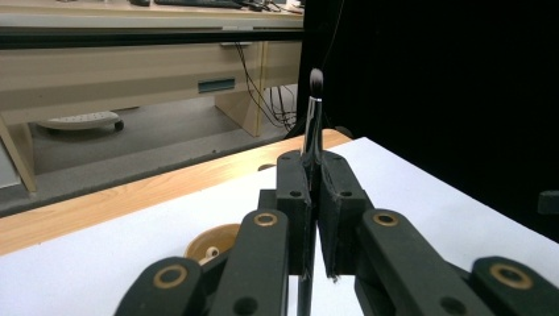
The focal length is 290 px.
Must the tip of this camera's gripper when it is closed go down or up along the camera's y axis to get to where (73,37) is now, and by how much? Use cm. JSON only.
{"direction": "up", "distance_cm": 35.6}

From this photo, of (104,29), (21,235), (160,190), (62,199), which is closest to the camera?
(21,235)

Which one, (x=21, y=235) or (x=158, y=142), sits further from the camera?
(x=158, y=142)

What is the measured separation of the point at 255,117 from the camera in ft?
5.905

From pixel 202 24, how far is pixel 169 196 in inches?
42.08

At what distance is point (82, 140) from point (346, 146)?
165.7 cm

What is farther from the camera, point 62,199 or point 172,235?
point 62,199

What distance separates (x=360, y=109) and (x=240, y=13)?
79.7 centimetres

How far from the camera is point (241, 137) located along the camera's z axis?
1857 mm

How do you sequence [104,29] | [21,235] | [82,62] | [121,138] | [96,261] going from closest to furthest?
[96,261] → [21,235] → [104,29] → [82,62] → [121,138]

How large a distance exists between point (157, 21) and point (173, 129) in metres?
0.811

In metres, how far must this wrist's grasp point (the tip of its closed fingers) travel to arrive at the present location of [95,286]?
0.303

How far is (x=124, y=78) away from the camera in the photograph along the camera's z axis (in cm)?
126.8

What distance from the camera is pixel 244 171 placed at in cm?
52.6

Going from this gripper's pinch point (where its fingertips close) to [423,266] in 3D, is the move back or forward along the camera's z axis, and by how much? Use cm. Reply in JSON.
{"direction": "back", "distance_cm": 5.8}

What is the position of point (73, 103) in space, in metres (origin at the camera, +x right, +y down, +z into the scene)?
(-0.878, -0.233, 1.204)

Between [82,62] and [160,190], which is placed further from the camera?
[82,62]

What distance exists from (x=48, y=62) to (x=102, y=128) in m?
0.747

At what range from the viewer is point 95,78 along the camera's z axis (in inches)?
47.39

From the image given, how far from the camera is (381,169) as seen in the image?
549 millimetres

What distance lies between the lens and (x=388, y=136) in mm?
1458

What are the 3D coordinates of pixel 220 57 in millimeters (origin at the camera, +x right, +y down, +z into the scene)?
(-306, -521, 1474)

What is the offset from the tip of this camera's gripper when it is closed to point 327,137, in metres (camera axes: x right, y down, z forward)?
(0.102, -0.056, 0.558)

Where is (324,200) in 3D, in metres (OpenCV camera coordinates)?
(0.014, 0.013, 0.088)

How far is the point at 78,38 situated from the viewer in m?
0.825

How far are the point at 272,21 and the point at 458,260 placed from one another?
1410mm

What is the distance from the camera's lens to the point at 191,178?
0.496 m
